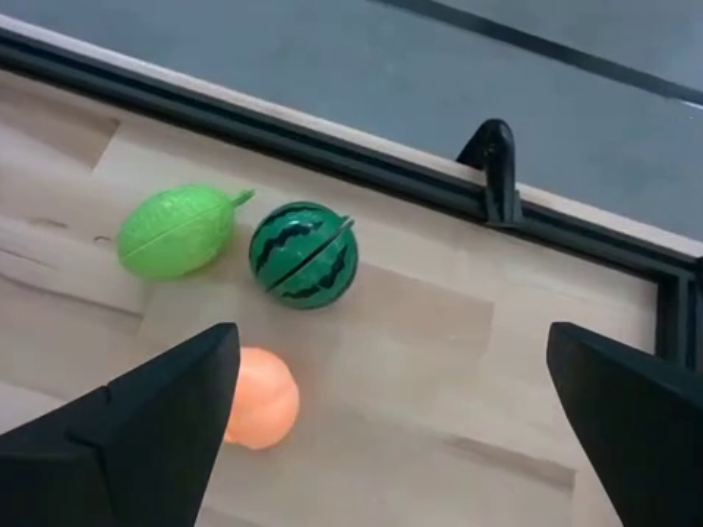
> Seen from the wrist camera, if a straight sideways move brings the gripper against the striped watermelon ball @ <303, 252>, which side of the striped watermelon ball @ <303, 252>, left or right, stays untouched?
left
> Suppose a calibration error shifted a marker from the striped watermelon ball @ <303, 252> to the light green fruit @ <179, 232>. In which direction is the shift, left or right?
left
